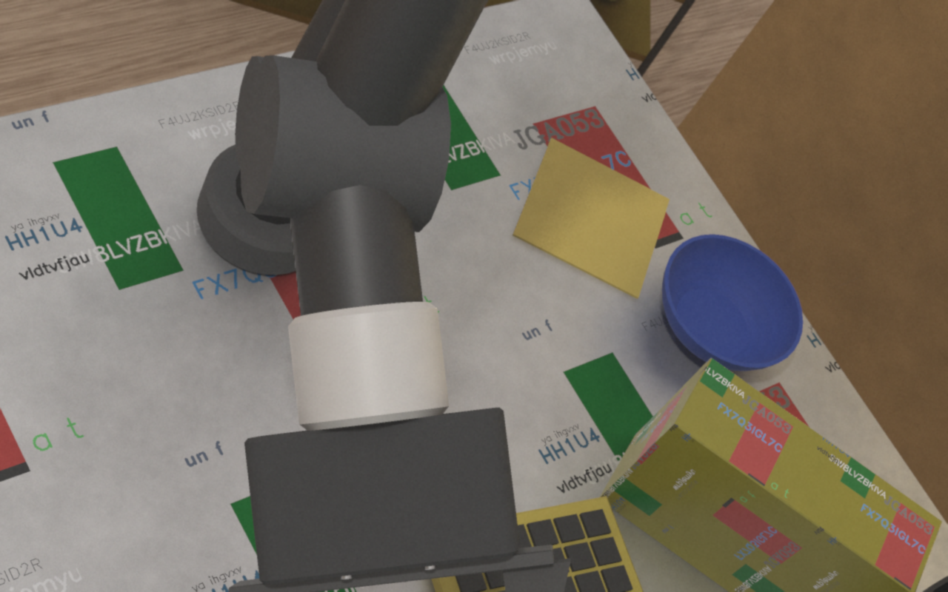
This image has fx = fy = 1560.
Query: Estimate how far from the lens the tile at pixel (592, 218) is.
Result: Approx. 1125 millimeters
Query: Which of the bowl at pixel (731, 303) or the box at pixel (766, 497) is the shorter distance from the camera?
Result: The box
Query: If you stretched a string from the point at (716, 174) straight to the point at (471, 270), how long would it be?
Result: Approx. 651 millimeters
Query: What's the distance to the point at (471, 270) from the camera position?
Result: Approx. 1063 millimeters
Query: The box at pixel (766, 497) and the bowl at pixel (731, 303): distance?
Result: Approx. 235 millimeters
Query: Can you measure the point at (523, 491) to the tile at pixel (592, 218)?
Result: Approx. 233 millimeters
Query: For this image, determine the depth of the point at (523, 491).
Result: Approx. 986 millimeters
